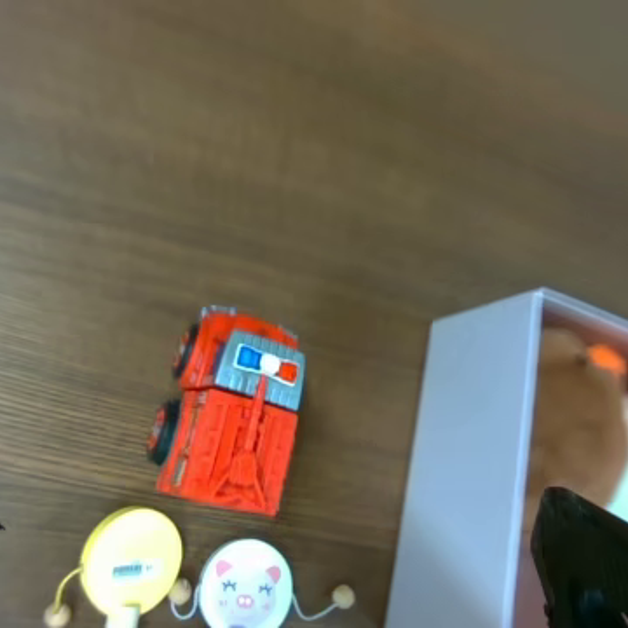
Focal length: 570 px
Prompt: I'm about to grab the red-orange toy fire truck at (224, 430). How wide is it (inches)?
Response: Approx. 2.2 inches.

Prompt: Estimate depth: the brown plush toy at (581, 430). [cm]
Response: Approx. 28.2 centimeters.

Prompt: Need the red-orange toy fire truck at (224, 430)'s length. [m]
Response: Approx. 0.087 meters.

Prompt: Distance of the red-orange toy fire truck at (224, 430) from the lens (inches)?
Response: Approx. 9.5 inches.

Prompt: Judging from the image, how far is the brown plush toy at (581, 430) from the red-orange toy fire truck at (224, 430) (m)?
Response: Approx. 0.181 meters.

